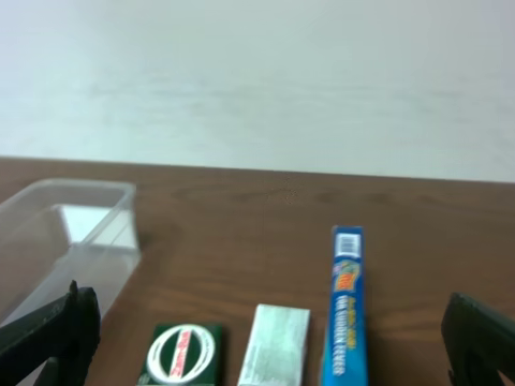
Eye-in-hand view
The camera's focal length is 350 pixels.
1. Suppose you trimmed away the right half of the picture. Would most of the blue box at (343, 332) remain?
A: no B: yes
A: no
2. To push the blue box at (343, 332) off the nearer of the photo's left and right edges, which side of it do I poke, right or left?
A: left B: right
A: left
